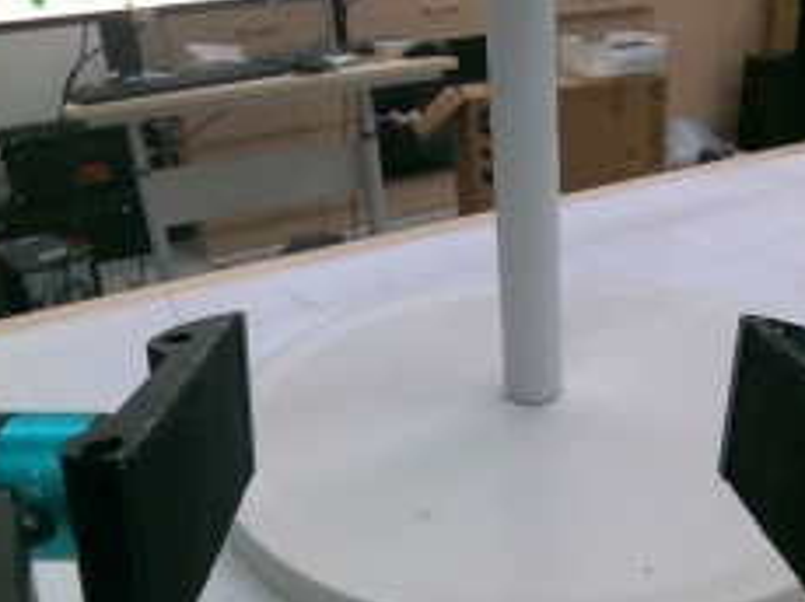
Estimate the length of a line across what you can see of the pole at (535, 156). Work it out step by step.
Real span ≈ 1.8 cm
Edge pixels: (495, 157), (558, 156)
Span in pixels = √((558 - 495)² + (157 - 156)²) = 63 px
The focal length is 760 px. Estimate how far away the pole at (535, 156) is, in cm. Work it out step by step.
Distance = focal length × real span / span in pixels = 760 × 1.8 / 63 = 21.7 cm
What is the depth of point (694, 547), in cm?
17.8
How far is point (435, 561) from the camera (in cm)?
18.1
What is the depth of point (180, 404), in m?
0.08
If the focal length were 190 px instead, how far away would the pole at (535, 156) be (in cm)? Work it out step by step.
Distance = focal length × real span / span in pixels = 190 × 1.8 / 63 = 5.4 cm
